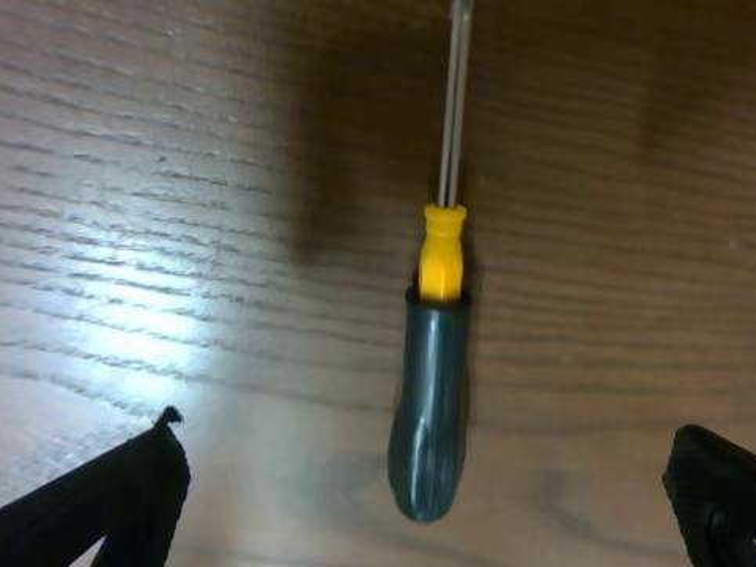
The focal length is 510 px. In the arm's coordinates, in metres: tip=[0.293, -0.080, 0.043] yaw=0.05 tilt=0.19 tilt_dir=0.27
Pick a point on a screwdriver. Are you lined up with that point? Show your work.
Screwdriver: at (429, 426)
Spot straight below the gripper: (385, 327)
Error right in the picture ≈ 0.010 m
Error up in the picture ≈ -0.024 m
Picture right, in the arm's axes = (cos(yaw), sin(yaw)) = (cos(0.05), sin(0.05)) = (0.999, 0.050)
Picture up, in the arm's axes = (-sin(yaw), cos(yaw)) = (-0.050, 0.999)
Move = error right × picture right + error up × picture up = 0.010 × (0.999, 0.050) + (-0.024) × (-0.050, 0.999) = (0.011, -0.023) m
Target = tip + move = (0.293, -0.080) + (0.011, -0.023) = (0.304, -0.103) m
Length of the move = √(0.011² + (-0.023)²) = 0.025 m
Lined up (within 0.02 m)? 0.025 ≥ 0.02, so no
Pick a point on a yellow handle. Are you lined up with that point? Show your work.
Yellow handle: at (443, 268)
Spot straight below the gripper: (385, 327)
Error right in the picture ≈ 0.013 m
Error up in the picture ≈ 0.022 m
Picture right, in the arm's axes = (cos(yaw), sin(yaw)) = (cos(0.05), sin(0.05)) = (0.999, 0.050)
Picture up, in the arm's axes = (-sin(yaw), cos(yaw)) = (-0.050, 0.999)
Move = error right × picture right + error up × picture up = 0.013 × (0.999, 0.050) + 0.022 × (-0.050, 0.999) = (0.012, 0.023) m
Target = tip + move = (0.293, -0.080) + (0.012, 0.023) = (0.305, -0.057) m
Length of the move = √(0.012² + 0.023²) = 0.026 m
Lined up (within 0.02 m)? 0.026 ≥ 0.02, so no
